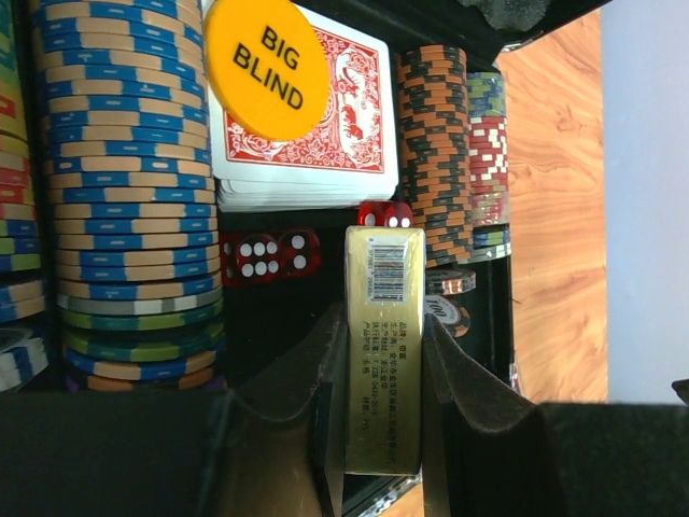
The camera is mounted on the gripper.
Between the surface at <649, 372> and the surface at <213, 324>, the one that lies farther from the camera is the surface at <649, 372>.
Of the two, the surface at <361, 302> and the surface at <654, 81>, the one nearest the camera is the surface at <361, 302>.
From where the picture was taken, the surface at <2, 215> is about 3.8 inches away.
In camera coordinates, the surface at <202, 366> has a depth of 4.6 inches.
